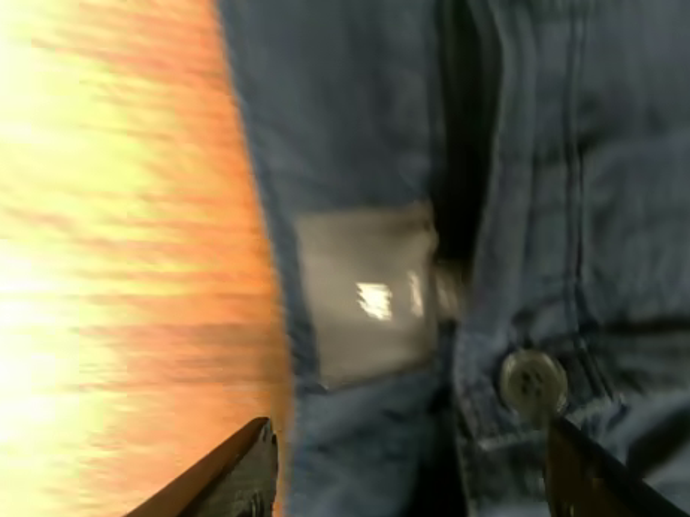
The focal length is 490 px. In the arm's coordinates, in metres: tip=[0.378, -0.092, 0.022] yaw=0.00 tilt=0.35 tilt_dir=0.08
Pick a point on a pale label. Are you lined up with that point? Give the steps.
Pale label: pixel (366, 293)
Spot straight below the gripper: (371, 360)
Error right in the image ≈ 0.000 m
Error up in the image ≈ 0.018 m
Image right, in the arm's axes = (cos(yaw), sin(yaw)) = (cos(0.00), sin(0.00)) = (1.000, 0.000)
Image up, in the arm's axes = (-sin(yaw), cos(yaw)) = (0.000, 1.000)
Move = error right · image right + error up · image up = 0.000 · (1.000, 0.000) + 0.018 · (0.000, 1.000) = (0.000, 0.018) m
Goal = tip + move = (0.378, -0.092) + (0.000, 0.018) = (0.378, -0.074) m
Distance to move = √(0.000² + 0.018²) = 0.018 m
Lined up (within 0.02 m)? 0.018 < 0.02, so yes
